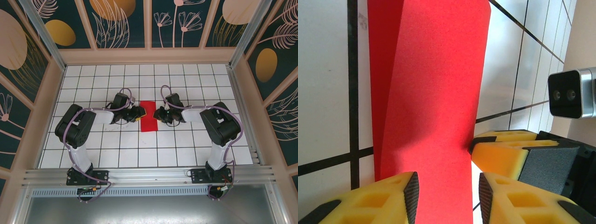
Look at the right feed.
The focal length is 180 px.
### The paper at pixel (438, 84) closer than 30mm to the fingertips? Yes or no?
no

